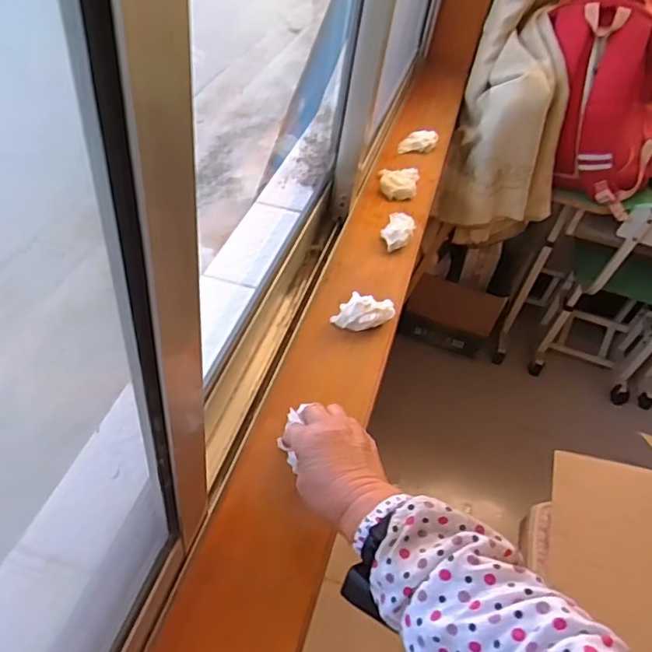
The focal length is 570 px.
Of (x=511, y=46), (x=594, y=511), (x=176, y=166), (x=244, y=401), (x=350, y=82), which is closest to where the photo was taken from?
(x=176, y=166)

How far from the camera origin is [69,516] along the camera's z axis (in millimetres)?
526

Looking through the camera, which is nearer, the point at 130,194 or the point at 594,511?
the point at 130,194

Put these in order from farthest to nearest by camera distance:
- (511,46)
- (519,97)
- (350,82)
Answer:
1. (511,46)
2. (519,97)
3. (350,82)

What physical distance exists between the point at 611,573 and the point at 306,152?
0.85 m

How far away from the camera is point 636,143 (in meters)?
1.36

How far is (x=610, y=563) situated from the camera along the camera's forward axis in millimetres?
813

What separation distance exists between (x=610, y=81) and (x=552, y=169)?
0.708 ft

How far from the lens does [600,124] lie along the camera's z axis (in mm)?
1332

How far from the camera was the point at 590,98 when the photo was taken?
1.27 metres

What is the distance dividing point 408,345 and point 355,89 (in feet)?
3.89

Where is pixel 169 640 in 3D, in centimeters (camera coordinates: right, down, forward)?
(-12.4, 24.9, 44.8)

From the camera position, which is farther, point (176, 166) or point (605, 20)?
point (605, 20)

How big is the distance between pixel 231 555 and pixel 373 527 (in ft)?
0.51

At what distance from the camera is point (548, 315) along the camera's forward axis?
6.604 feet

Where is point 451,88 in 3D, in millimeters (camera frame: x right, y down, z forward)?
(296, -561, 1336)

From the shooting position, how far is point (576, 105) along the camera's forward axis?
1.25m

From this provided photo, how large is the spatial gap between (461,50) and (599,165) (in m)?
0.42

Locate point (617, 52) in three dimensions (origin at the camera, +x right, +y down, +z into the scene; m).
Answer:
(0.635, -0.596, 1.234)

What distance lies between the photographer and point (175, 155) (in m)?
0.24

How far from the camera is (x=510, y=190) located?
1227mm

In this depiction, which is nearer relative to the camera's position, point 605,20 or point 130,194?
point 130,194

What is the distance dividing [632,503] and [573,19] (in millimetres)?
1006
